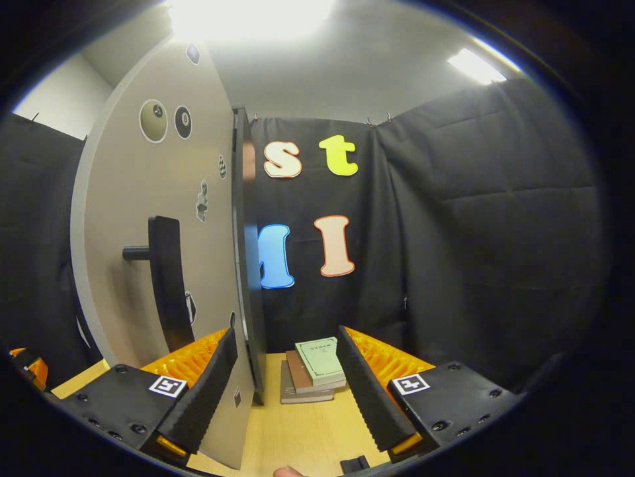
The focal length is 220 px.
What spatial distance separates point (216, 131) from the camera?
0.297 meters

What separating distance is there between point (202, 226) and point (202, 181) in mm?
74

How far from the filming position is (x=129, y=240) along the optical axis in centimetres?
11.3

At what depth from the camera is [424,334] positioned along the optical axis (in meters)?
0.751

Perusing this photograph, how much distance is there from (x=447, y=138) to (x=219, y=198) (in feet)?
2.978

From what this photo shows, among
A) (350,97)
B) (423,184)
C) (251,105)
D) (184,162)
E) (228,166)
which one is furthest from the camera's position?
(350,97)

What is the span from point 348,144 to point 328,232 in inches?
22.84

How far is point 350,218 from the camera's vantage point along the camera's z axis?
996 millimetres

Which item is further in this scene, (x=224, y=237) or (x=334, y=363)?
(x=334, y=363)

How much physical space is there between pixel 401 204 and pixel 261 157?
2.314ft

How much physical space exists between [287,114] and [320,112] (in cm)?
21.2

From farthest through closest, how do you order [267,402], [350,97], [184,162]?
1. [350,97]
2. [267,402]
3. [184,162]

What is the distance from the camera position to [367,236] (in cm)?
100.7

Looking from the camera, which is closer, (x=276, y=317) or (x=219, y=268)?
(x=219, y=268)

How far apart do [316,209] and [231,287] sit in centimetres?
68.0

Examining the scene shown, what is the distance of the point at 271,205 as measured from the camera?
90.7 centimetres

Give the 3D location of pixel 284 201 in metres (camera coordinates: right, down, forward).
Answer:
(-0.146, -0.191, 0.926)

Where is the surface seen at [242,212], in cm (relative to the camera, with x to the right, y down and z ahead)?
(-14.3, -5.7, 38.7)

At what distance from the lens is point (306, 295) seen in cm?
91.0

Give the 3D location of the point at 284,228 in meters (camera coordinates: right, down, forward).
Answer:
(-0.141, -0.051, 0.909)

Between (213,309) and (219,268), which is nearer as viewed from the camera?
(213,309)

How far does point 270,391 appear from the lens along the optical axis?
0.504m

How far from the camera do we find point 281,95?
3.437ft
